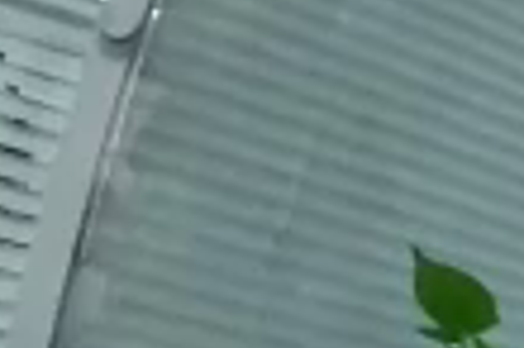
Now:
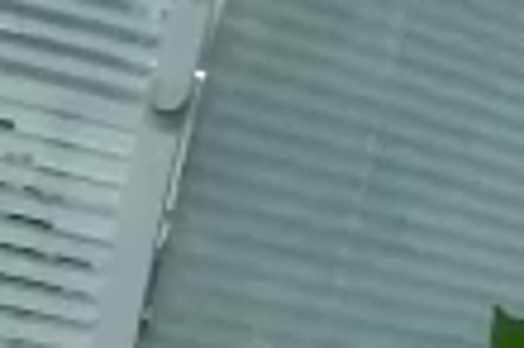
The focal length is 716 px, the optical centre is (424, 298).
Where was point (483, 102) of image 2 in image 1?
[442, 57]
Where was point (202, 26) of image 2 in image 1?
out of view
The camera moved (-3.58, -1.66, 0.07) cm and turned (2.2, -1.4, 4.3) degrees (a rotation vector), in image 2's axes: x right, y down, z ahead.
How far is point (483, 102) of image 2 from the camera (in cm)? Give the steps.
In image 1: (442, 57)
Lens distortion: too large to triangulate
Depth by eye ≈ 60.4 cm
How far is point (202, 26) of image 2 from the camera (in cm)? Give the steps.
In image 1: out of view, so can't triangulate
Depth by eye ≈ 50.4 cm
